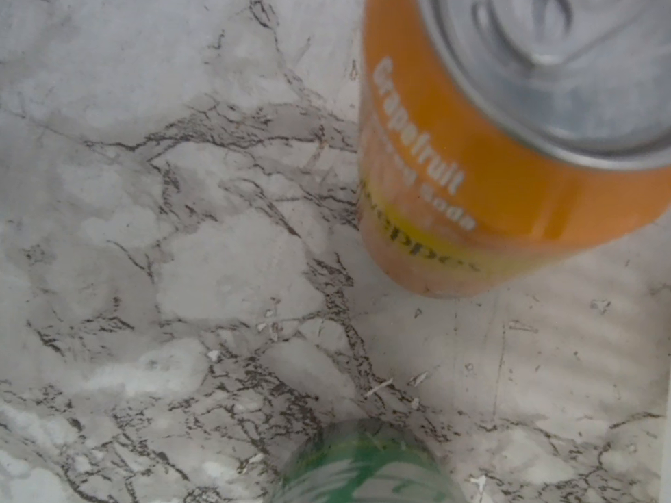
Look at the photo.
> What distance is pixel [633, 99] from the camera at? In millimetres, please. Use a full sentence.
As far as I can tell, pixel [633, 99] is 60 millimetres from the camera.
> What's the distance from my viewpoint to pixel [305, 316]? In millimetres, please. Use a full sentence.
In this image, the depth of pixel [305, 316] is roughly 170 millimetres.
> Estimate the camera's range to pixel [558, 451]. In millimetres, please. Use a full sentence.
Pixel [558, 451] sits 158 millimetres from the camera.
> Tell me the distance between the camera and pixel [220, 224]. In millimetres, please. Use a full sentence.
From the viewpoint of this photo, pixel [220, 224] is 176 millimetres away.
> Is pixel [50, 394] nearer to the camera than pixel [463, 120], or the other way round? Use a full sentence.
The nearer to the camera, of pixel [463, 120] and pixel [50, 394], is pixel [463, 120].
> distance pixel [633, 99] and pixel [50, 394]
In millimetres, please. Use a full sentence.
A string stretched from pixel [633, 99] to pixel [50, 394] would measure 188 millimetres.
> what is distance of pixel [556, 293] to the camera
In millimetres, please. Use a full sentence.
From where the picture was taken, pixel [556, 293] is about 168 millimetres away.
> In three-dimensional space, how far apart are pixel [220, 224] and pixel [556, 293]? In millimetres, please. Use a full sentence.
A straight line from pixel [220, 224] to pixel [556, 293] would be 129 millimetres long.
